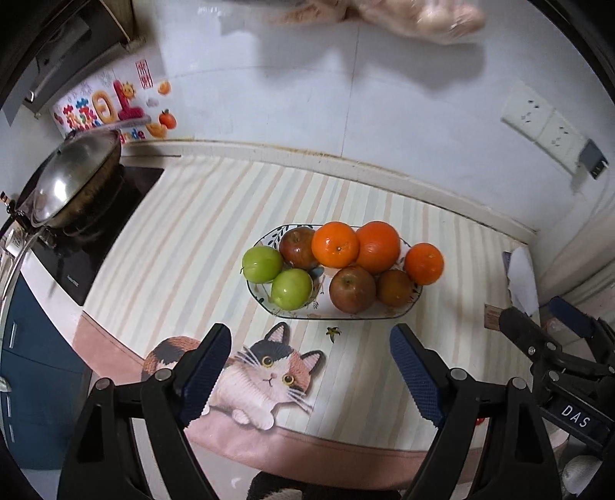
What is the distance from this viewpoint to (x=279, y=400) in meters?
0.28

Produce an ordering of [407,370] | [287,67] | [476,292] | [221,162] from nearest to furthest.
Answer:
[407,370] → [287,67] → [476,292] → [221,162]

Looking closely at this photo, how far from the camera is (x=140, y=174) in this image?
49.0 cm

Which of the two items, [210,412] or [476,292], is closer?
[210,412]

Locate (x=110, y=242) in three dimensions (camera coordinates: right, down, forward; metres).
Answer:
(-0.446, -0.042, 0.390)

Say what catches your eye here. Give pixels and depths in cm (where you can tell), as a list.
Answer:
- oval patterned plate (408, 312): 31.8 cm
- black stove (96, 239)
- lidded wok (69, 189)

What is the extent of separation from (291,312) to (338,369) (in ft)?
0.34

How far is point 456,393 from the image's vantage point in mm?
60

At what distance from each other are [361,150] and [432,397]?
444 millimetres

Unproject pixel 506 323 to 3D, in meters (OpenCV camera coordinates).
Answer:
(0.128, 0.041, 0.109)

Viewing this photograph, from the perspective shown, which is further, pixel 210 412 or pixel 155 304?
pixel 155 304

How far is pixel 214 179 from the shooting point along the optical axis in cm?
47.3

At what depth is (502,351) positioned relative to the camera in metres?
0.31

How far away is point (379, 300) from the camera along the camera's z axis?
0.32 metres

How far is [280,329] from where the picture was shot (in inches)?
13.03

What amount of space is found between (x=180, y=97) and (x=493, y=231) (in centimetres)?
78.7

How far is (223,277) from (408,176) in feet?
1.32

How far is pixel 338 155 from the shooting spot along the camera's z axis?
447 millimetres
